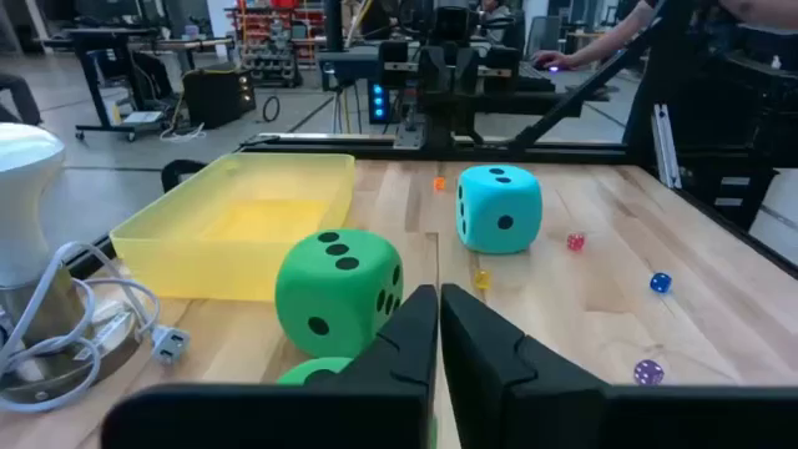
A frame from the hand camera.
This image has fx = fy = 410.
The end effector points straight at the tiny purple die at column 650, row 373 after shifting 170 mm right and 143 mm down.
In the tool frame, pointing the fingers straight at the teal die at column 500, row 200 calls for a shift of 89 mm right and 58 mm down.
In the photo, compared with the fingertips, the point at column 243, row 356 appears lower.
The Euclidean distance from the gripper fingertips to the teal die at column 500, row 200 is 320 mm.
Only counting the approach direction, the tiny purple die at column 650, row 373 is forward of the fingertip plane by 142 mm.
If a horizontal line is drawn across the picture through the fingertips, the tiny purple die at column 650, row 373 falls below it.
